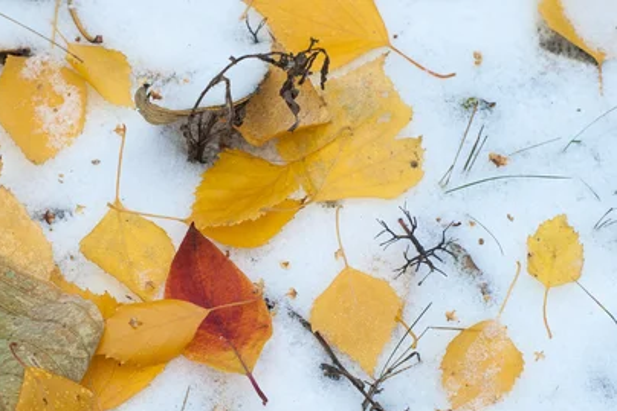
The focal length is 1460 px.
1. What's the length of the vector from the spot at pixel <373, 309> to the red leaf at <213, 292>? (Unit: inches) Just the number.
2.0
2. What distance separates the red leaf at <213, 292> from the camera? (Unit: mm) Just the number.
450
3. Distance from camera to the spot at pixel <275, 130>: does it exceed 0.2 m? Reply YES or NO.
YES
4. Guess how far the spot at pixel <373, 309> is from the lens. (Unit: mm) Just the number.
454
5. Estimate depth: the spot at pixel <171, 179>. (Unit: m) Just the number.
0.469
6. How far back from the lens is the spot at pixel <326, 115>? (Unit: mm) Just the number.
462
